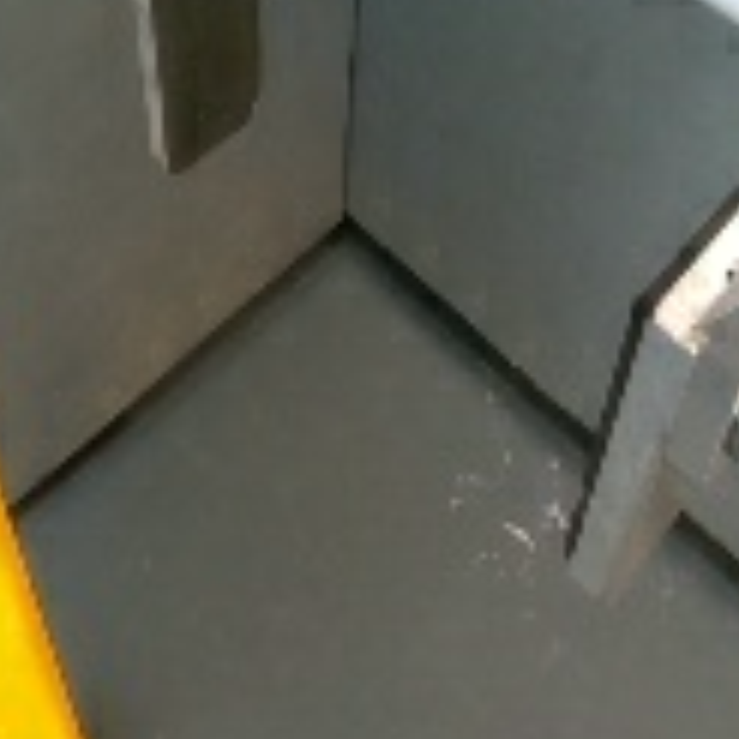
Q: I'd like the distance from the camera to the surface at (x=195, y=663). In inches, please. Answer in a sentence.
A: The depth of the surface at (x=195, y=663) is 12.3 inches.
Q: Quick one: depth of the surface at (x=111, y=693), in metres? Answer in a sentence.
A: The z-distance from the camera to the surface at (x=111, y=693) is 0.304 metres.
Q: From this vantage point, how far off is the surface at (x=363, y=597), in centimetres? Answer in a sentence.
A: The surface at (x=363, y=597) sits 32.9 centimetres from the camera.
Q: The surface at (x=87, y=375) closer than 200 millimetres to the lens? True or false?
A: false
